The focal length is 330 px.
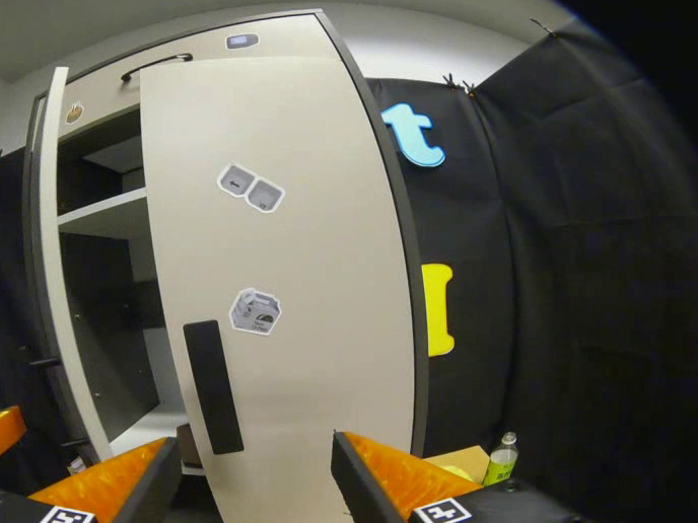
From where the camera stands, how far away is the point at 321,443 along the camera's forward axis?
0.338 m

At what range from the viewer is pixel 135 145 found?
1.557 feet

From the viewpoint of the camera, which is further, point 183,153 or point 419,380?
point 419,380

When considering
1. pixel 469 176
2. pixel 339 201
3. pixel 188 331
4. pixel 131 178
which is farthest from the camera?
pixel 469 176

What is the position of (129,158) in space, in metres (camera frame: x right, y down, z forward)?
(-0.418, -0.256, 0.520)

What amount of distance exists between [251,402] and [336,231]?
0.233 m

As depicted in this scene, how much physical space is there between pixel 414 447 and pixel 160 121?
55.7cm

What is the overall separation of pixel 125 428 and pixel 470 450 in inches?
37.35

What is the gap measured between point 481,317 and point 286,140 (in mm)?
997

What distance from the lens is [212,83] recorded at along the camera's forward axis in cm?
31.8

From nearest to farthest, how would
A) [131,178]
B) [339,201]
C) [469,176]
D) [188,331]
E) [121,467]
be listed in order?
1. [121,467]
2. [188,331]
3. [339,201]
4. [131,178]
5. [469,176]

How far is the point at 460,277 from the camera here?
1.081 meters

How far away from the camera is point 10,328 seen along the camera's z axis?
2.266ft

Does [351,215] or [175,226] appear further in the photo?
[351,215]

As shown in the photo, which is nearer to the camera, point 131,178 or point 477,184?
point 131,178

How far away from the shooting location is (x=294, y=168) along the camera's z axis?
342 mm

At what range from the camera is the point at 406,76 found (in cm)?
116.3

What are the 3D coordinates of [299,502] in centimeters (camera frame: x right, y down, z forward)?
(-3.6, 36.7, 32.9)

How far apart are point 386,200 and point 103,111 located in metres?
0.422

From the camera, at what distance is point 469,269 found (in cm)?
109.0

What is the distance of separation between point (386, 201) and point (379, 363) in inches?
8.16

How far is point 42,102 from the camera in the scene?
0.317 metres

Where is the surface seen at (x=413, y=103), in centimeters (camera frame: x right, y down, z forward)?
(29.8, -68.6, 112.9)
